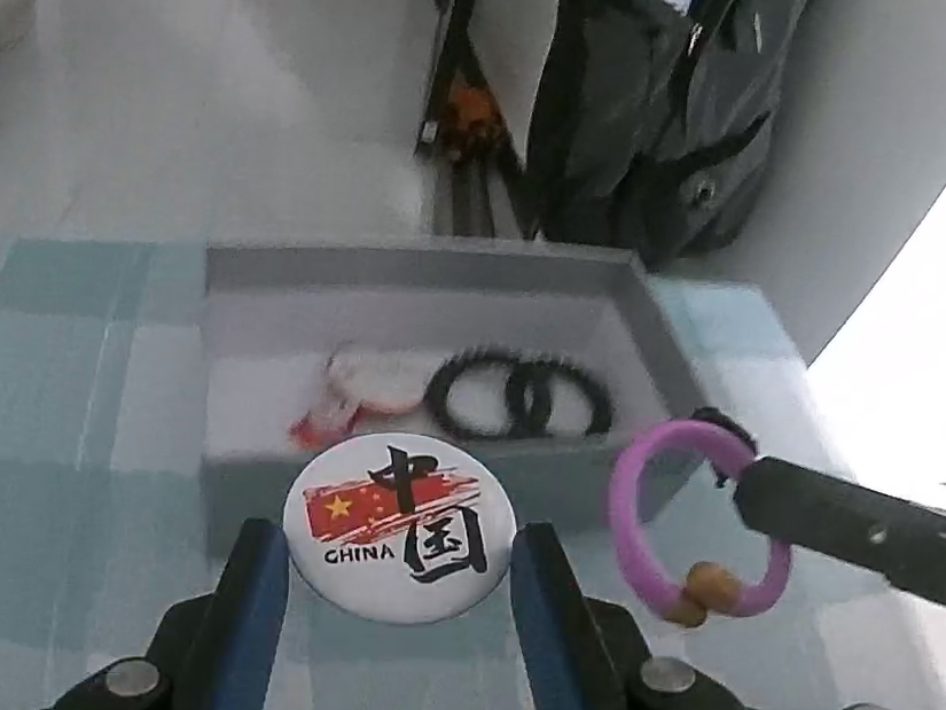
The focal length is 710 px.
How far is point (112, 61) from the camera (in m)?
1.243
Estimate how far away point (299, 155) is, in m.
1.130
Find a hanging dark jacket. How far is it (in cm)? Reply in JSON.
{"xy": [693, 49], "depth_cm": 45.5}
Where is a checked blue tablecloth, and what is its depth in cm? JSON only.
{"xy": [29, 508], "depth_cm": 22.9}
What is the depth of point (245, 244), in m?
0.251
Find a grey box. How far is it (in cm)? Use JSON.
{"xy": [665, 342], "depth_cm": 26.9}
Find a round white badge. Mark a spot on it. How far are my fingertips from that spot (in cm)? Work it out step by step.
Where the fingertips would meet: pixel (392, 555), depth ≈ 13.1 cm
Round white badge: pixel (393, 529), depth ≈ 12.1 cm
Ahead = object depth − fingertip depth = 12.1 − 13.1 = -1.0 cm
Right of the fingertips ≈ 0.0 cm
Down from the fingertips ≈ -0.7 cm
Straight-line distance = √(ahead² + right² + down²) = √((-1.0)² + 0.0² + (-0.7)²) = 1.2 cm
